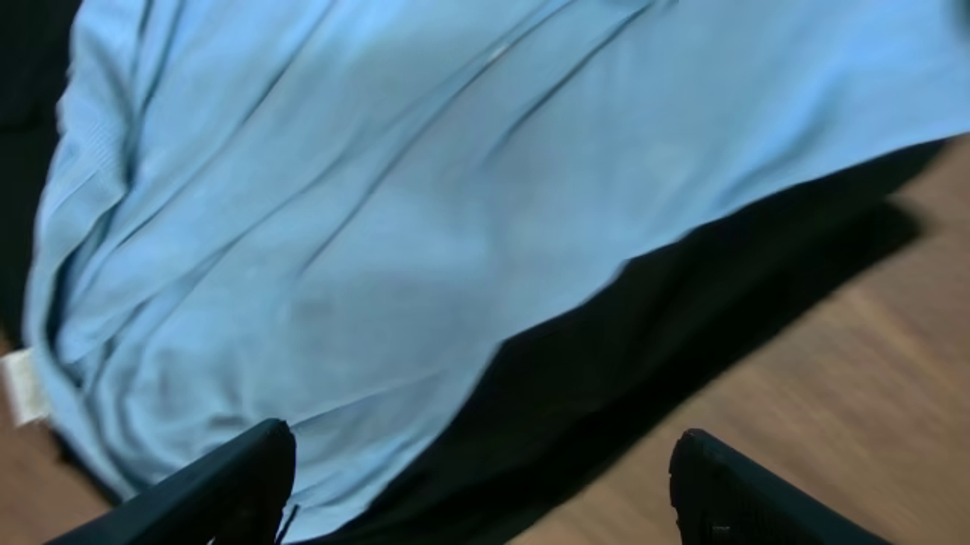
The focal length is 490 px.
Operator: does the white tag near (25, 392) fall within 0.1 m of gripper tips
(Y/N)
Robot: N
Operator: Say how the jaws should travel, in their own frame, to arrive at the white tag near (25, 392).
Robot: 0.193 m left, 0.062 m down and 0.090 m forward
